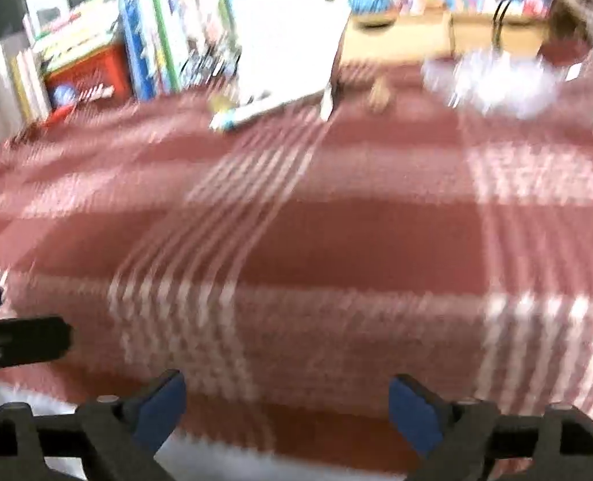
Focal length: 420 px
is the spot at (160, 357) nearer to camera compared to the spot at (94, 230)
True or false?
True

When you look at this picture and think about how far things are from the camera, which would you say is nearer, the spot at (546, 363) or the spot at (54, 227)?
The spot at (546, 363)

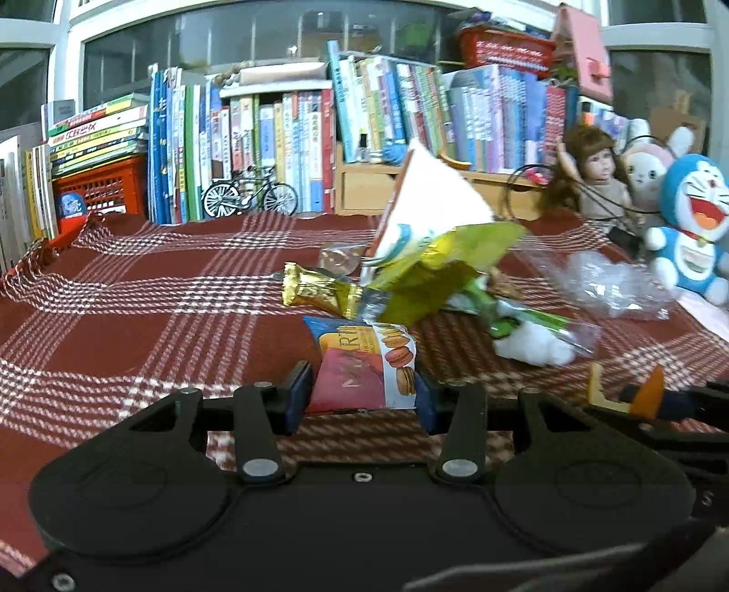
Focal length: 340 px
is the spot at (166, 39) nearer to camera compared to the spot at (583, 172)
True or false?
False

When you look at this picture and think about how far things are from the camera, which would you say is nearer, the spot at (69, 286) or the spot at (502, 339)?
The spot at (502, 339)

